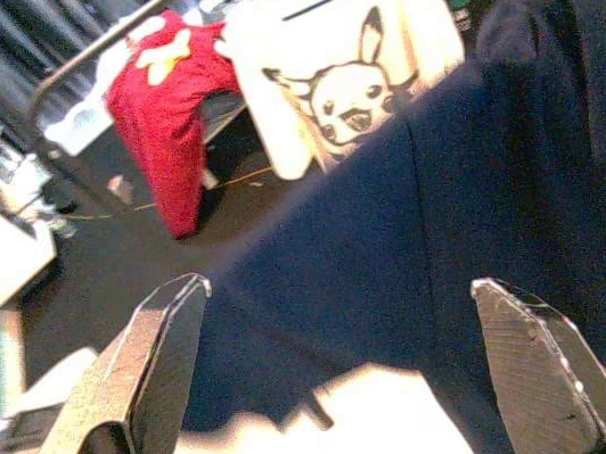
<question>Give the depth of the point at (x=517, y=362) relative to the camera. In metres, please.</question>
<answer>0.089</answer>
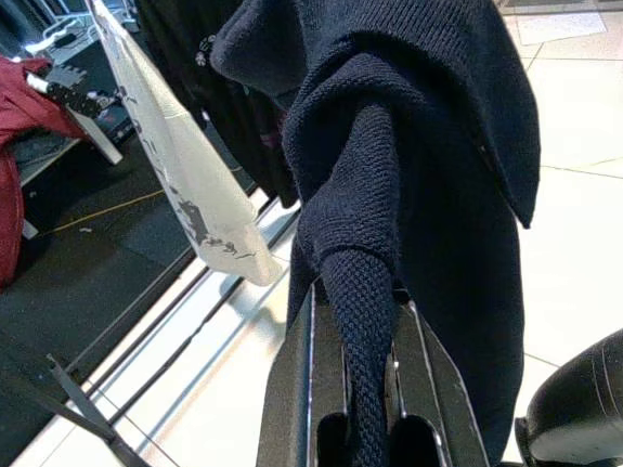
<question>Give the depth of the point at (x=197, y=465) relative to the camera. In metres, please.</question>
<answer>0.916</answer>
